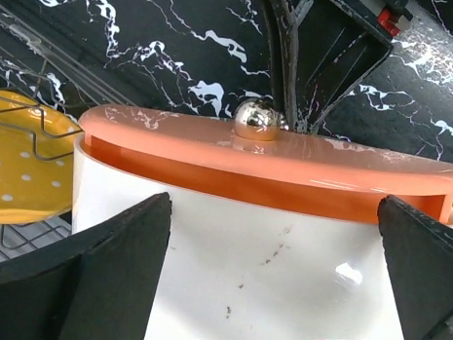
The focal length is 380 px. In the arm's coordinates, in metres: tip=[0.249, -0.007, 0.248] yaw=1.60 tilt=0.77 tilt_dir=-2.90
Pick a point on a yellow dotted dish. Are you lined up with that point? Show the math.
Yellow dotted dish: pixel (15, 187)
Going straight down, the gripper lands at: (274, 206)
Error right in the picture ≈ -0.261 m
Error up in the picture ≈ -0.031 m (measured in the arm's xy plane; from this camera angle, the point appears above the landing spot)
Picture right, in the arm's axes = (cos(yaw), sin(yaw)) = (cos(1.60), sin(1.60)) = (-0.029, 1.000)
Picture up, in the arm's axes = (-sin(yaw), cos(yaw)) = (-1.000, -0.029)
Move = error right × picture right + error up × picture up = -0.261 × (-0.029, 1.000) + (-0.031) × (-1.000, -0.029) = (0.039, -0.260) m
New position = tip + move = (0.249, -0.007) + (0.039, -0.260) = (0.288, -0.267) m
Distance to move = √(0.039² + (-0.260)²) = 0.263 m
Lined up (within 0.02 m)? 0.263 ≥ 0.02, so no
